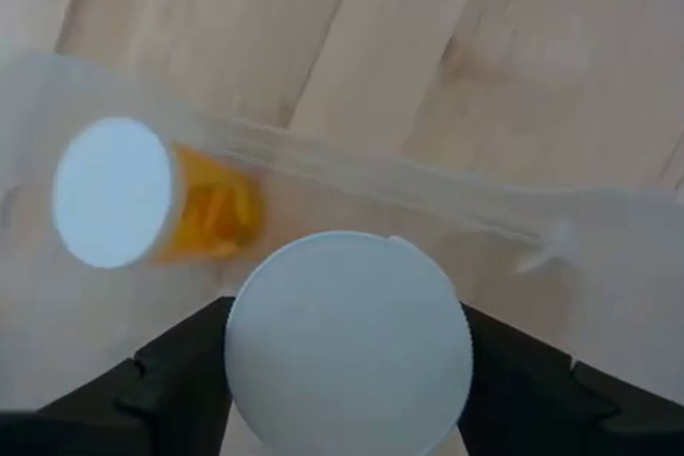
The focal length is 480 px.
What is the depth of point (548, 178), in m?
0.163
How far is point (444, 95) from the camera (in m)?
0.174
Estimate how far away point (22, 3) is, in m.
0.239
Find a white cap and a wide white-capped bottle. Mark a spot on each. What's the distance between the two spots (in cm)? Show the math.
White cap: pixel (264, 398), depth ≈ 8.2 cm
Wide white-capped bottle: pixel (349, 355), depth ≈ 8.0 cm
Offset across the image ≈ 1.6 cm
Depth offset = 8.2 − 8.0 = 0.2 cm
Distance = √(offset across the image² + depth offset²) = √(1.6² + 0.2²) = 1.6 cm
